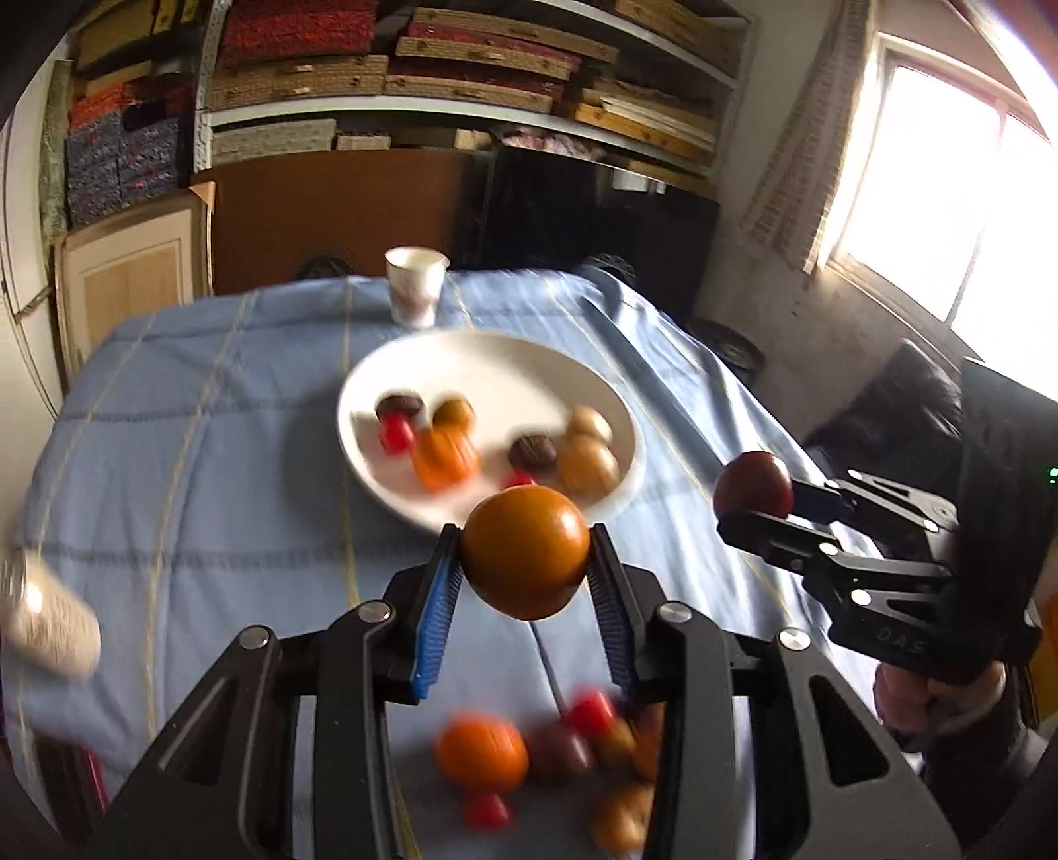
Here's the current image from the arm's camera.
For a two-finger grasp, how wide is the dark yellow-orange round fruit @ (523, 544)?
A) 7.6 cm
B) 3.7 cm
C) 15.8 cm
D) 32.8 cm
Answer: B
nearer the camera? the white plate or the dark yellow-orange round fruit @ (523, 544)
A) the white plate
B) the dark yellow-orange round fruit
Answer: B
